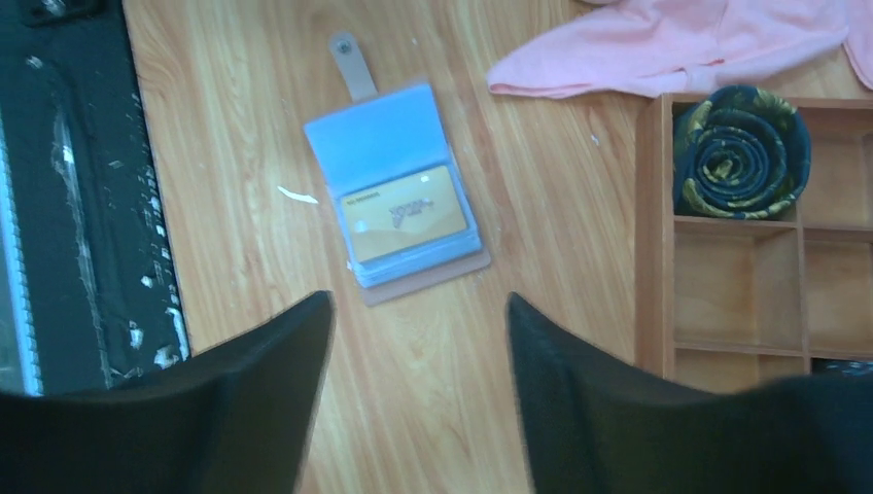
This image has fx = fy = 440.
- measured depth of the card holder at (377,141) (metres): 0.331
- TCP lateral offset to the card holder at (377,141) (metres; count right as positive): -0.036
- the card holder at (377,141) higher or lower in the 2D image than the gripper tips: higher
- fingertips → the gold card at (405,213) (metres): 0.187
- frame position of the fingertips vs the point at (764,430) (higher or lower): higher
